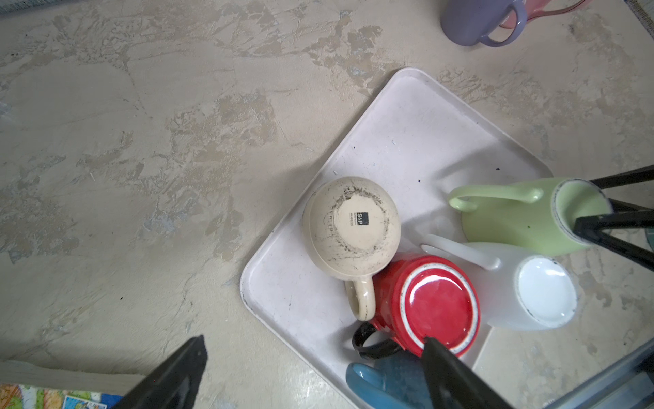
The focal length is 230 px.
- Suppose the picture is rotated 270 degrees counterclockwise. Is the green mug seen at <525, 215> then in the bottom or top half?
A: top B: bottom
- B
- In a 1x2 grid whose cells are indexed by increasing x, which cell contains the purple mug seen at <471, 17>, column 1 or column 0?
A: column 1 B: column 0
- A
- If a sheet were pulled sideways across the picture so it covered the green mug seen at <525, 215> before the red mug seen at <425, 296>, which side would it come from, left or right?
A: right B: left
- A
